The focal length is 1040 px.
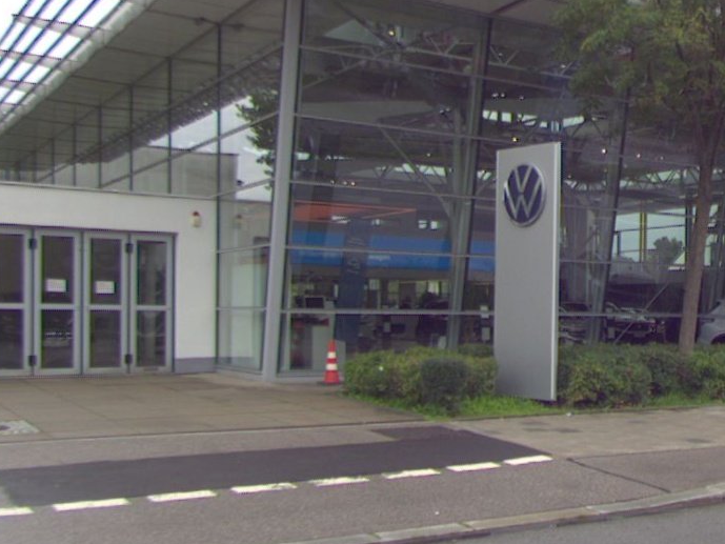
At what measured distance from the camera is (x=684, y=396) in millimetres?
15764

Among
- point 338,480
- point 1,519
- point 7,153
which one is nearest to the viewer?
point 1,519

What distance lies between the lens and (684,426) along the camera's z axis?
12.9 meters

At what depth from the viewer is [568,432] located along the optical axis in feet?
40.2

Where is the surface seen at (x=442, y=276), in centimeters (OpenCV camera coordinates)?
(190, 10, 2480)

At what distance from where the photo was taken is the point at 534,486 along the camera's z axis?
30.6ft

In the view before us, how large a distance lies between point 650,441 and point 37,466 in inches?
248

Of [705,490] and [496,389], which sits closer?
[705,490]

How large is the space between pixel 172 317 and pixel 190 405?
658 cm

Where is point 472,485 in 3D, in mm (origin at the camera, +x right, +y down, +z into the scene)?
(992, 1863, 9407)

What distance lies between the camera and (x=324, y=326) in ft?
71.9

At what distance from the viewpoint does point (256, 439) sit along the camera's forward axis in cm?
1170

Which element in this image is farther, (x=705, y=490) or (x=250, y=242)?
(x=250, y=242)

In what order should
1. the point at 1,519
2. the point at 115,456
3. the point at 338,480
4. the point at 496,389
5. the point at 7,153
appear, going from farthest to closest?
the point at 7,153 → the point at 496,389 → the point at 115,456 → the point at 338,480 → the point at 1,519

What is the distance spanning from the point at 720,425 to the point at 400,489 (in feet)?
18.9

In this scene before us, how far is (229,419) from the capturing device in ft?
43.7

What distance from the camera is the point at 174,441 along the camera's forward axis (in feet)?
37.5

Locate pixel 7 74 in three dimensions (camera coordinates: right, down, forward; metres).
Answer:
(-8.79, -4.80, 29.42)

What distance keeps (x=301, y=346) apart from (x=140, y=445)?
1189 cm

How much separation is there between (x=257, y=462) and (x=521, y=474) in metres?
2.53

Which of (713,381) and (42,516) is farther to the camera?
(713,381)

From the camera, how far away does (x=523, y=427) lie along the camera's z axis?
41.7ft

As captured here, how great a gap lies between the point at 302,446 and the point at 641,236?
145 feet
